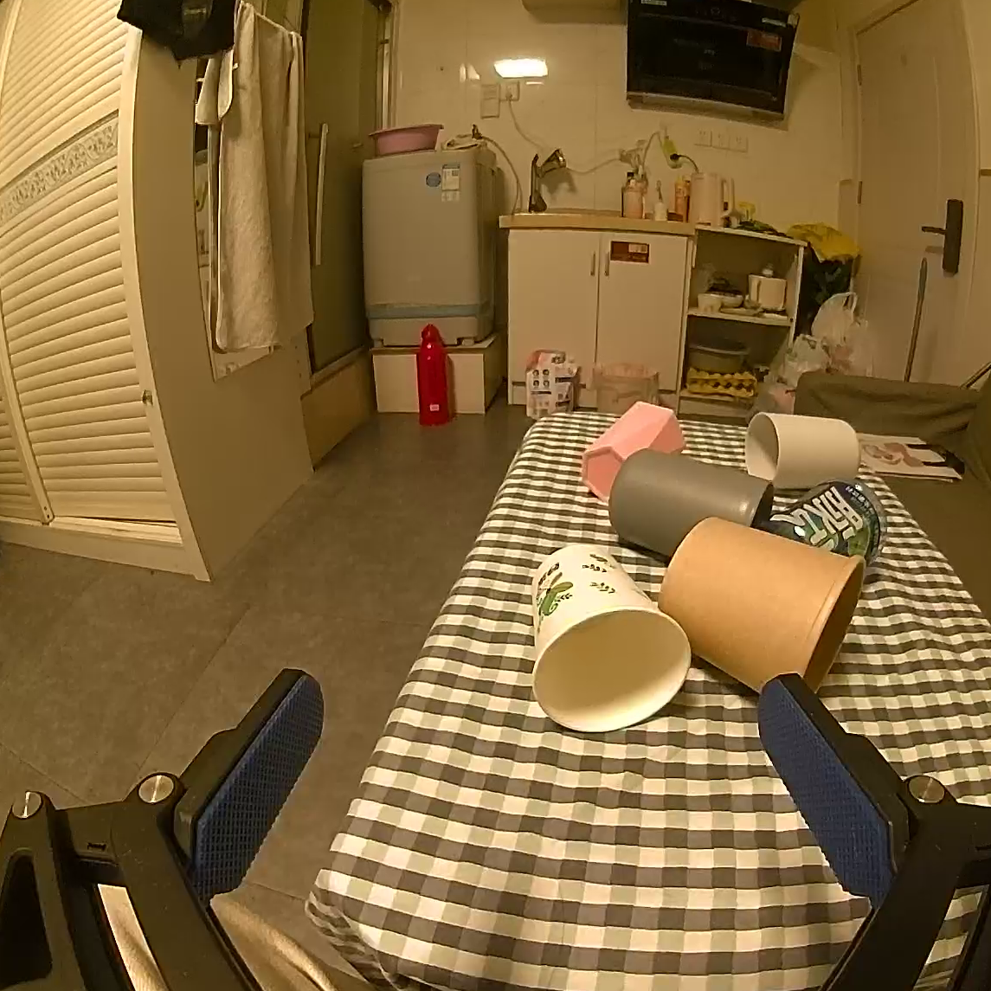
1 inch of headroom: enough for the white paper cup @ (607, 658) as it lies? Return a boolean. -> false
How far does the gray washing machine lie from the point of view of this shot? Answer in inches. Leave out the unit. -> 67
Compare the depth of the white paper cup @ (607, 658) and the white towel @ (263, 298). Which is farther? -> white towel
